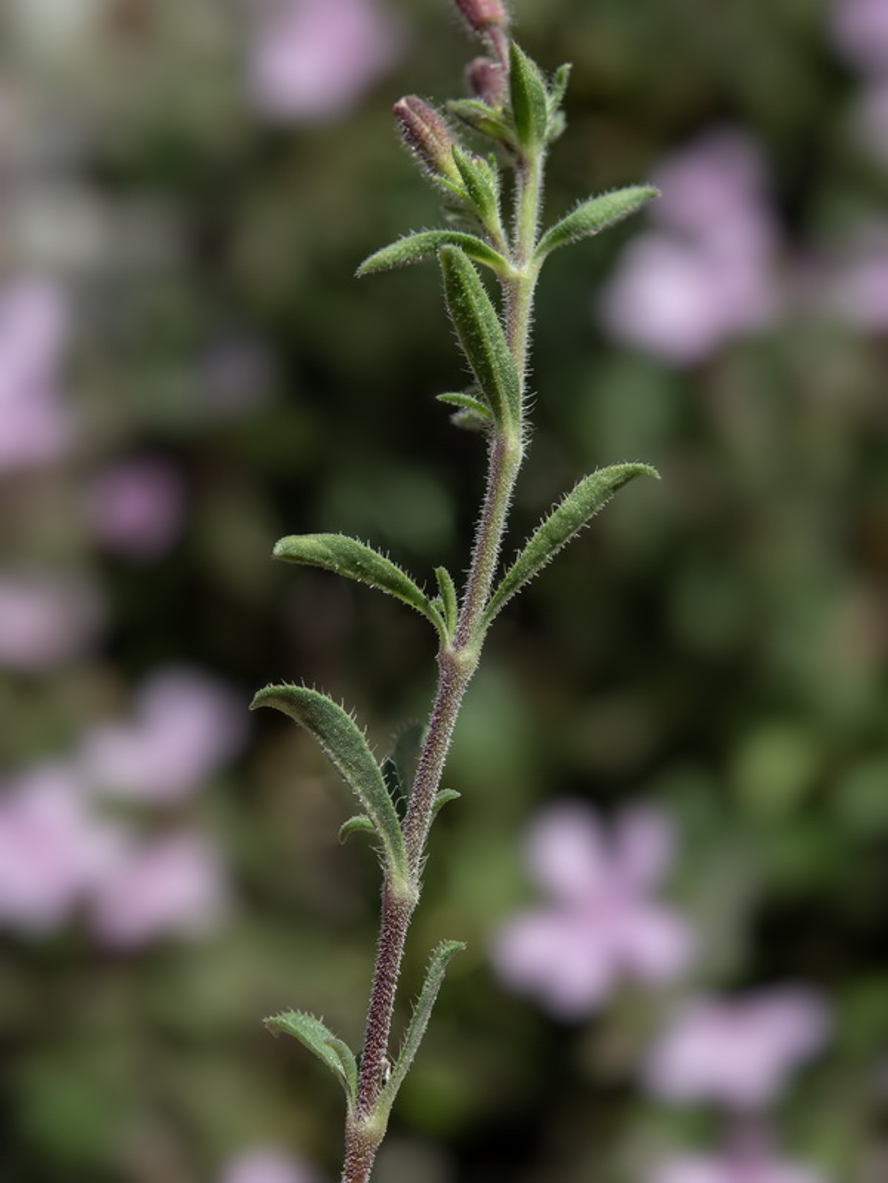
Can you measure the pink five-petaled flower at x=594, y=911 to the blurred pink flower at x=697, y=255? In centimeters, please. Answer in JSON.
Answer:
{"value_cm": 5.4}
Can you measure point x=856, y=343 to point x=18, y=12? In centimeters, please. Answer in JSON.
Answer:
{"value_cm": 7.8}
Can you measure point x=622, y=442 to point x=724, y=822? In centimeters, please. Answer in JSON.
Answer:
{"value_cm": 3.0}
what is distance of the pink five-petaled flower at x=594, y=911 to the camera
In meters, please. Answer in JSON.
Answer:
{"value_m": 0.200}
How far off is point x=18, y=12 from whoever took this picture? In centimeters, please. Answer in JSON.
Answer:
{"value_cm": 22.8}
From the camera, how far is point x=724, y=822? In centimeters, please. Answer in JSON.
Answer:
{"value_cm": 20.2}
